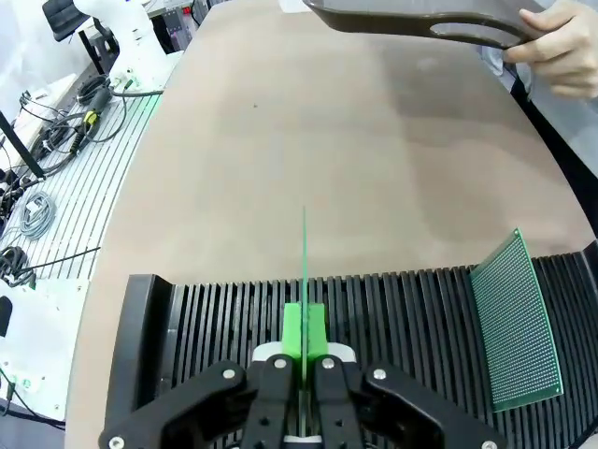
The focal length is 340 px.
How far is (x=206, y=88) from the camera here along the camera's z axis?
0.528 meters

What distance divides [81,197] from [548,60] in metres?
0.822

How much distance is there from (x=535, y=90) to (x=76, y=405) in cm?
69.6

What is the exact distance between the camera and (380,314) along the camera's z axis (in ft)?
0.859

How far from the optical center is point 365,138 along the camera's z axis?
1.324ft

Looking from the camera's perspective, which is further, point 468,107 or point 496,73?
point 496,73

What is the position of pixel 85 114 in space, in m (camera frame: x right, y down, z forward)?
(-0.603, -0.334, 0.769)

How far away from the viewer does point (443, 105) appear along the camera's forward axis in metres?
0.427

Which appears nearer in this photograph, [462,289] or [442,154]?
[462,289]

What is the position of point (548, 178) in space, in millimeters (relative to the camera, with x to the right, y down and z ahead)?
(316, -69, 337)

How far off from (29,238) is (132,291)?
572 mm

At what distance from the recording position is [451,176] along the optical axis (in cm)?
35.5

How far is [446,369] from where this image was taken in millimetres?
229

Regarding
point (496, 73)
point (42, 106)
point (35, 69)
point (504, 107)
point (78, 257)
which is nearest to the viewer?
point (504, 107)

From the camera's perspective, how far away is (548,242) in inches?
11.43

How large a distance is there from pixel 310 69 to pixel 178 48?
170.5 cm

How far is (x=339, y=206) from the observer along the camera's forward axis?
351 millimetres

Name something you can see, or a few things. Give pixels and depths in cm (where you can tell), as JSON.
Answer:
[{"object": "black rack", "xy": [215, 318], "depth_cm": 27.6}, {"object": "green PCB", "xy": [305, 290]}]
